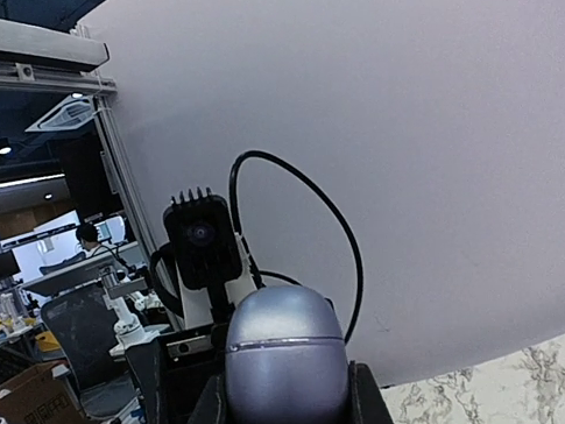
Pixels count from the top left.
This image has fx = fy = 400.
- Find the distance between the spot at pixel (487, 398) and the camera. Use inches. Roughly is fine.
= 20
- From the camera, how far is the spot at pixel (418, 241) (inches)? Roughly is fine.
= 26
- Is the spot at pixel (239, 195) farther from the camera than the spot at pixel (341, 26), or is it the other way around?
= spot at pixel (239, 195)
- Depth reading at the spot at pixel (296, 322) (inches)? Roughly is fine.
= 3
- How far does the camera sit from the spot at pixel (464, 418) (inches)? Roughly is fine.
= 19
- Give the depth of the spot at pixel (530, 132) relative to the camera. Use inches. Roughly is fine.
= 23
